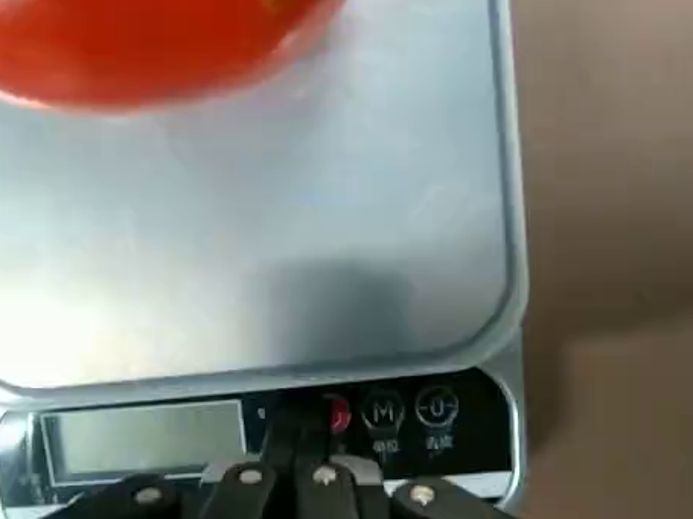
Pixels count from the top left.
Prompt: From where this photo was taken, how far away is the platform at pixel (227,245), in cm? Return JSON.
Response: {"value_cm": 13.9}

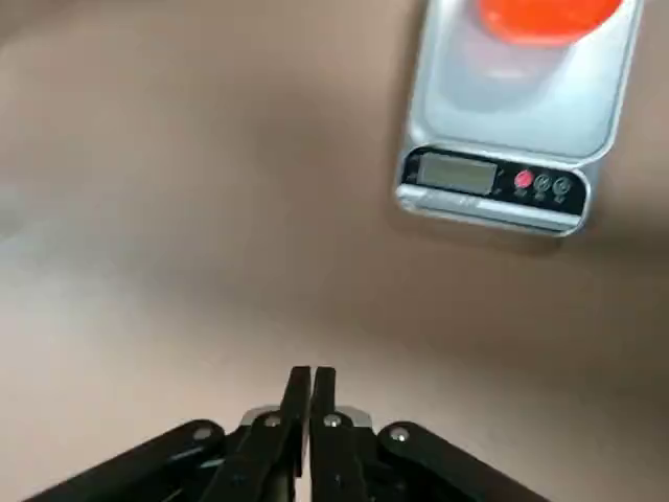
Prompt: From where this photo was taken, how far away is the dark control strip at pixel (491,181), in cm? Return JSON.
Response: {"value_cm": 30.9}

